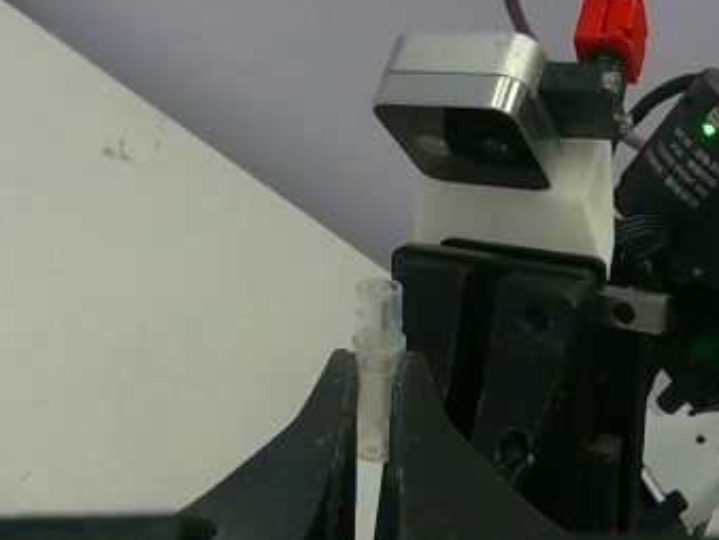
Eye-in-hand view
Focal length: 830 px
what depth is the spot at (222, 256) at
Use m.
About 0.720 m from the camera.
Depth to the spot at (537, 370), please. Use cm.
I'd say 20.4 cm.
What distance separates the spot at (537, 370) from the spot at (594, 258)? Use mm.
Around 37 mm.
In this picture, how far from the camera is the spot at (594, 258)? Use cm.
Depth: 21.8 cm.
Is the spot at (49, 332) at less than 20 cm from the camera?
no
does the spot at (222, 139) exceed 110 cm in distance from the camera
no
